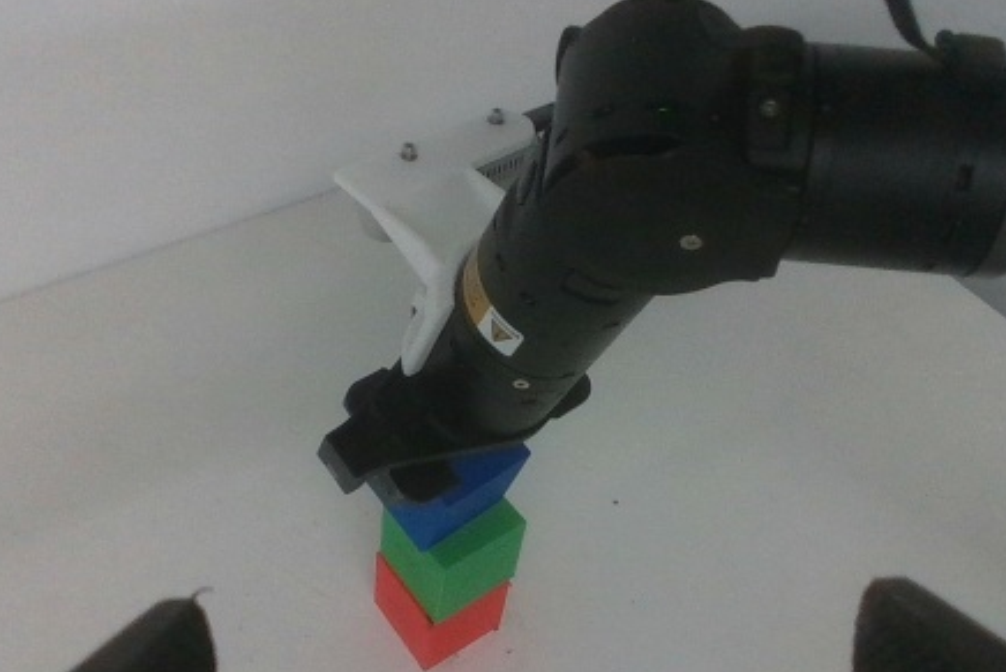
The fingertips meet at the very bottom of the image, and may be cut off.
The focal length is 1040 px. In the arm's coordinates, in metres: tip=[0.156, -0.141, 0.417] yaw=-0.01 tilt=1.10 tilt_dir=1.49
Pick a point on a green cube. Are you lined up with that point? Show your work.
Green cube: pixel (451, 571)
Spot straight below the gripper: below the image
Offset right in the image: about 0.008 m
Offset up in the image: about 0.199 m
Image right, in the arm's axes = (cos(yaw), sin(yaw)) = (cos(-0.01), sin(-0.01)) = (1.000, -0.010)
Image up, in the arm's axes = (-sin(yaw), cos(yaw)) = (0.010, 1.000)
Move = offset right * image right + offset up * image up = 0.008 * (1.000, -0.010) + 0.199 * (0.010, 1.000) = (0.010, 0.199) m
Target = tip + move = (0.156, -0.141) + (0.010, 0.199) = (0.166, 0.058) m
Length of the move = sqrt(0.010^2 + 0.199^2) = 0.199 m
Lined up (within 0.02 m)? 0.199 >= 0.02, so no
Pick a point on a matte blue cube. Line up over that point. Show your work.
Matte blue cube: pixel (488, 469)
Spot straight below the gripper: below the image
Offset right in the image: about 0.021 m
Offset up in the image: about 0.215 m
Image right, in the arm's axes = (cos(yaw), sin(yaw)) = (cos(-0.01), sin(-0.01)) = (1.000, -0.010)
Image up, in the arm's axes = (-sin(yaw), cos(yaw)) = (0.010, 1.000)
Move = offset right * image right + offset up * image up = 0.021 * (1.000, -0.010) + 0.215 * (0.010, 1.000) = (0.023, 0.215) m
Target = tip + move = (0.156, -0.141) + (0.023, 0.215) = (0.179, 0.074) m
Length of the move = sqrt(0.023^2 + 0.215^2) = 0.216 m
Already lined up (within 0.02 m)? 0.216 >= 0.02, so no
